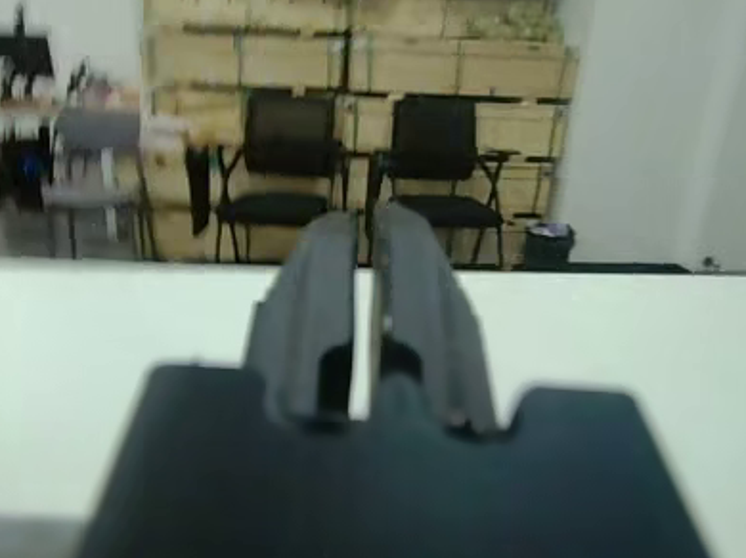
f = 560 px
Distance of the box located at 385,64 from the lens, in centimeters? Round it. 281 cm.
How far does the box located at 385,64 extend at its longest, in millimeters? 530 mm.
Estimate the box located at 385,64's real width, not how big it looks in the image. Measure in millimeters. 254 mm.
